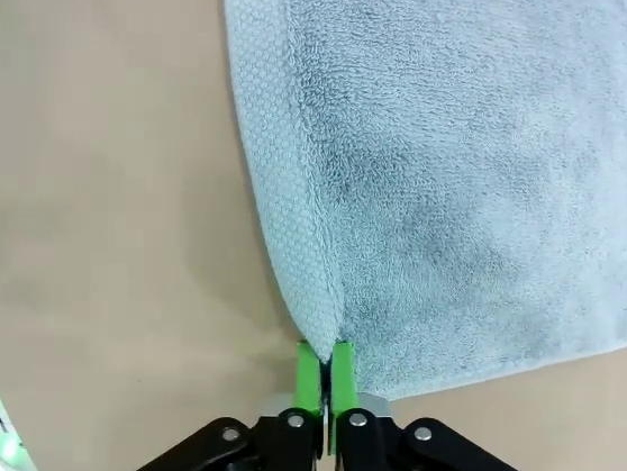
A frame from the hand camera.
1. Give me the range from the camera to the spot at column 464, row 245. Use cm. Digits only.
14.4
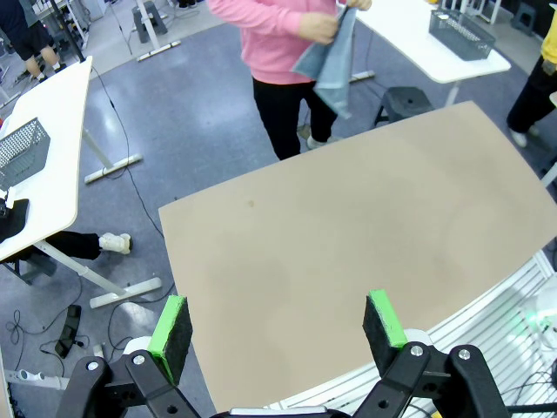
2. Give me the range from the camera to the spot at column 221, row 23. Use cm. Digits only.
308.7
